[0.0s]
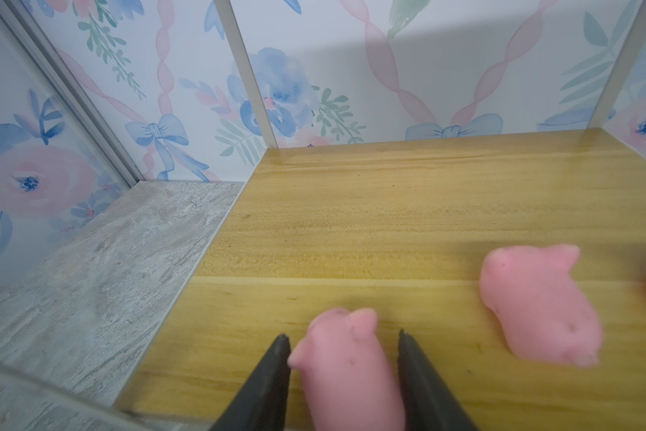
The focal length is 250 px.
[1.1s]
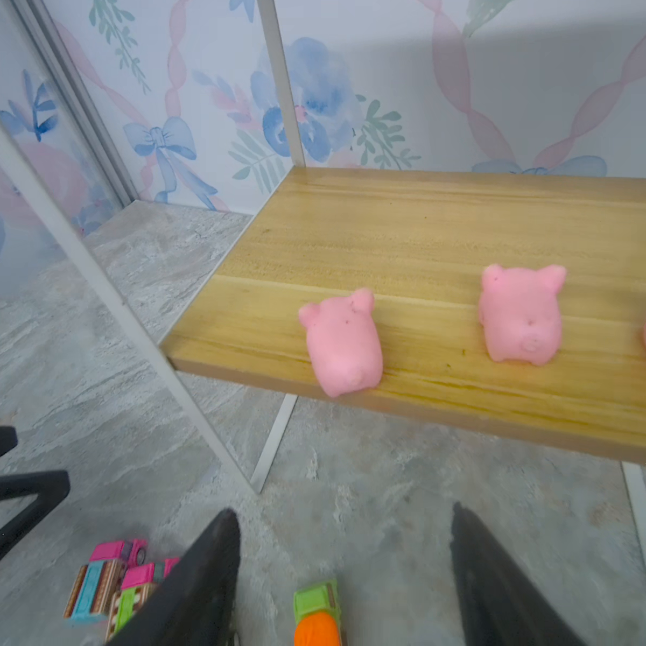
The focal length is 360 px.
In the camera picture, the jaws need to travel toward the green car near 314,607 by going down.
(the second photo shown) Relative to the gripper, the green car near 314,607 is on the left.
